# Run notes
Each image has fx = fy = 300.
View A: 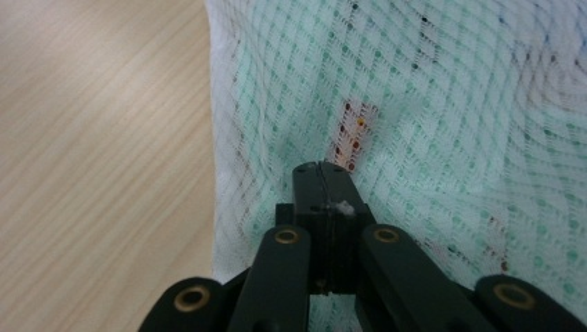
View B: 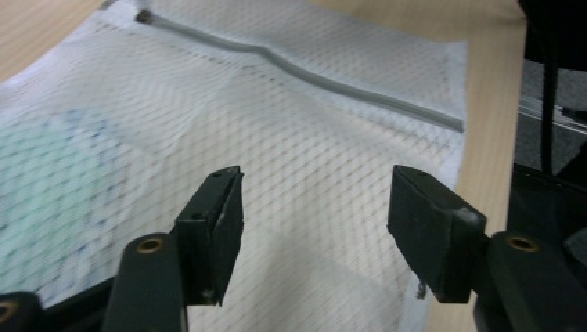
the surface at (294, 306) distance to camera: 13.9 centimetres
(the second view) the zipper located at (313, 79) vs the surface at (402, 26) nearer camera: the zipper located at (313, 79)
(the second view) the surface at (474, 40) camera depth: 24.0 centimetres
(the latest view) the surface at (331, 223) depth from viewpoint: 16.0 centimetres
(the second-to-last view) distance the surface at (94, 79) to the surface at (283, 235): 17.1 centimetres
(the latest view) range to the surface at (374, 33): 24.4 centimetres
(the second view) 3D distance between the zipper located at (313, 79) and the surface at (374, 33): 7.6 centimetres
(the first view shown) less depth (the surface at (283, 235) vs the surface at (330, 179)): the surface at (283, 235)
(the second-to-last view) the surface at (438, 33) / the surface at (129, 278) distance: 20.4 centimetres
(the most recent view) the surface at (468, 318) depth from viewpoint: 13.9 centimetres
